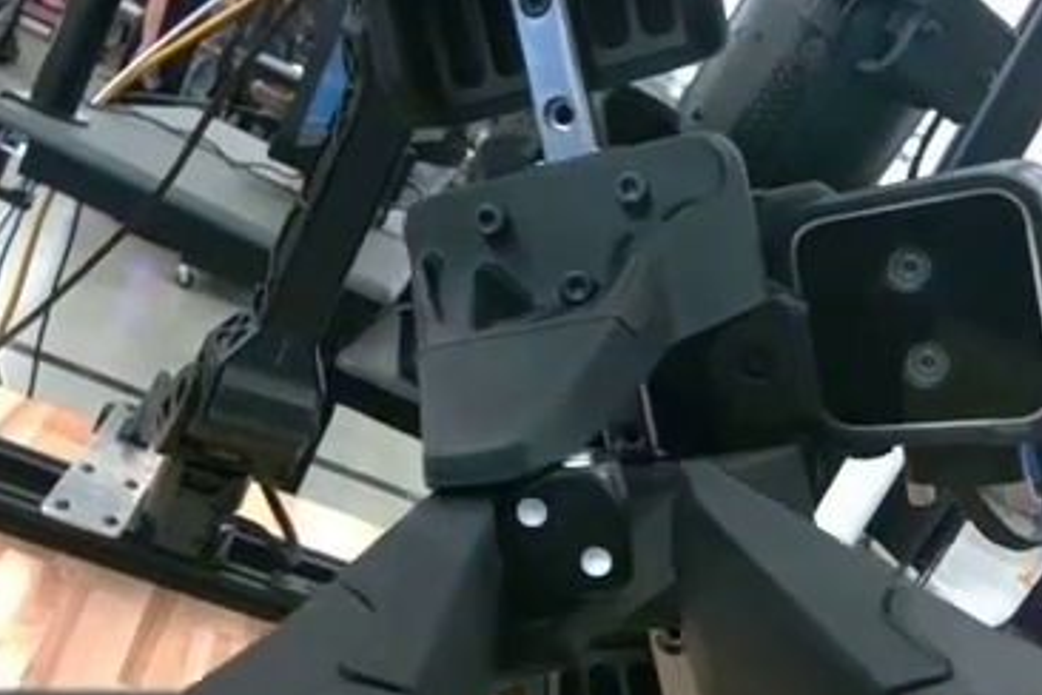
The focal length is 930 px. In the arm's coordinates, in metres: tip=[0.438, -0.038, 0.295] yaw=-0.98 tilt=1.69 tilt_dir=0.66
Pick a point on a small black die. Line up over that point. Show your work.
Small black die: pixel (565, 545)
Going straight down, the gripper lands at: (591, 497)
Error right in the image ~ -0.004 m
Error up in the image ~ -0.014 m
Image right, in the arm's axes = (cos(yaw), sin(yaw)) = (cos(-0.98), sin(-0.98)) = (0.557, -0.830)
Image up, in the arm's axes = (-sin(yaw), cos(yaw)) = (0.830, 0.557)
Move = error right * image right + error up * image up = -0.004 * (0.557, -0.830) + (-0.014) * (0.830, 0.557) = (-0.014, -0.004) m
Target = tip + move = (0.438, -0.038) + (-0.014, -0.004) = (0.424, -0.042) m
Length of the move = sqrt((-0.014)**2 + (-0.004)**2) = 0.015 m
Already lined up (within 0.02 m)? 0.015 < 0.02, so yes
